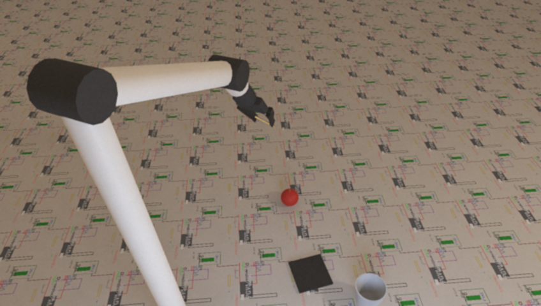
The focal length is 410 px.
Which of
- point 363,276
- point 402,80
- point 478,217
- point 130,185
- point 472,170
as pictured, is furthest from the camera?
point 402,80

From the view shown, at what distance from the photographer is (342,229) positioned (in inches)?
52.38

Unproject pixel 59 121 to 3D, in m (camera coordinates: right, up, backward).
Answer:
(-0.936, 0.140, -1.803)

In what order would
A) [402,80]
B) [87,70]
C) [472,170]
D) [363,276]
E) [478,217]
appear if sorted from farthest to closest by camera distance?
[402,80] > [472,170] > [478,217] > [363,276] > [87,70]

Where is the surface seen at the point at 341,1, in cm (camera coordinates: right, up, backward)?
(47.9, 102.1, -273.7)

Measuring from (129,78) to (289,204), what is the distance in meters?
0.901

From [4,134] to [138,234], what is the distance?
1.421 metres

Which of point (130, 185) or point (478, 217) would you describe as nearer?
point (130, 185)

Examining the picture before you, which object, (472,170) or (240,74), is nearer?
(240,74)

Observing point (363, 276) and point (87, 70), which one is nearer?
point (87, 70)

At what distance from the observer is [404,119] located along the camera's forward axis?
5.777 feet

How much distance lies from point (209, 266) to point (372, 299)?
0.488 m

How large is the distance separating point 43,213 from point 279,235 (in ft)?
2.706

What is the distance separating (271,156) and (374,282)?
2.129ft

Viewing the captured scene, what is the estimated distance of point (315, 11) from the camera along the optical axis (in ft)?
8.603

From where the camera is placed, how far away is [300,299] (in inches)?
45.35

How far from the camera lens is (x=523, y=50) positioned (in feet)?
7.177

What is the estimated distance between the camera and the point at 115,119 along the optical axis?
180.5cm

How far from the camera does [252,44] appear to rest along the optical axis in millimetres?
2302

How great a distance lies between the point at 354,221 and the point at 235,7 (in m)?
1.875

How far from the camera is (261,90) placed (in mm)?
1955

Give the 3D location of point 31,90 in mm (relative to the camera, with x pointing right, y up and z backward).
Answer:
(-285, 75, -485)

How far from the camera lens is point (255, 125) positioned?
175.3 cm
